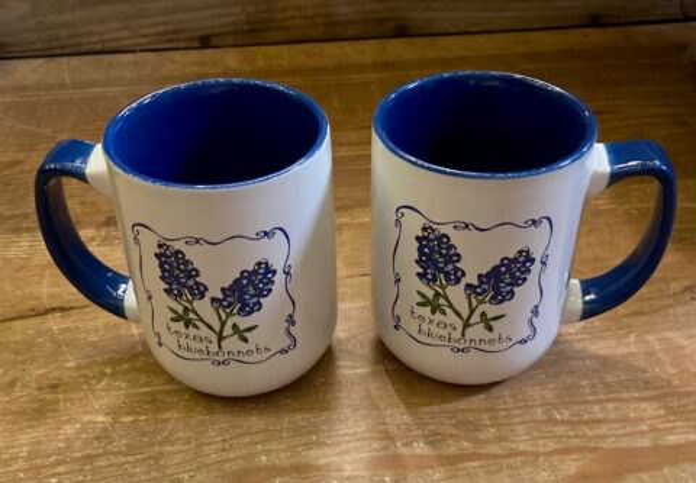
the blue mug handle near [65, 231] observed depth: 55 cm
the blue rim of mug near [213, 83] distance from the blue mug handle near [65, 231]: 8 cm
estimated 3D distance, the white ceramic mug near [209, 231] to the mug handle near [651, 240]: 18 cm
